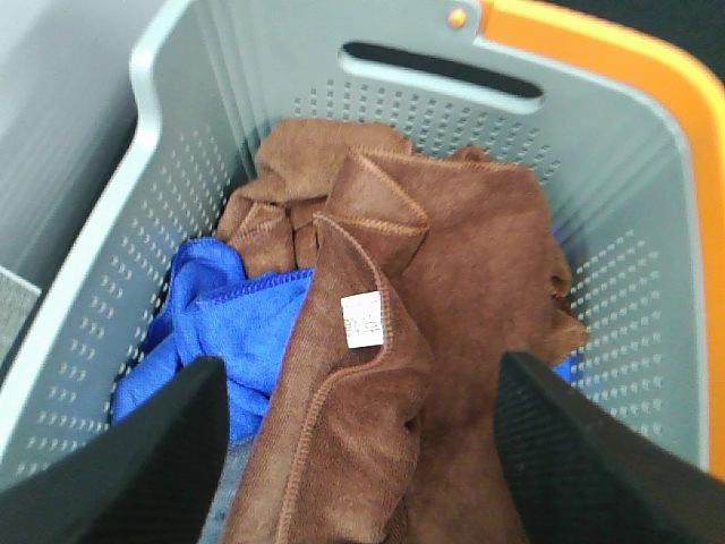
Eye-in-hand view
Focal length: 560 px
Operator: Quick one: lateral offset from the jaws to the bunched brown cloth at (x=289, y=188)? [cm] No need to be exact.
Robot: 4 cm left, more or less.
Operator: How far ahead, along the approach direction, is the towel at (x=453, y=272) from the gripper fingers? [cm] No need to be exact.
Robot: I'd say 20 cm.
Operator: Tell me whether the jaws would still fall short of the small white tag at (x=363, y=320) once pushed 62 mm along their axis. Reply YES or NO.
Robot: YES
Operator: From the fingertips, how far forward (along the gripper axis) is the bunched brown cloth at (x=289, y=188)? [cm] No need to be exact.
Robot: About 23 cm.
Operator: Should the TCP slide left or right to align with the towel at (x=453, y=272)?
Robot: Going by the photo, right.
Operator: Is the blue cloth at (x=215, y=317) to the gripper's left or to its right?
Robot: Should be left.
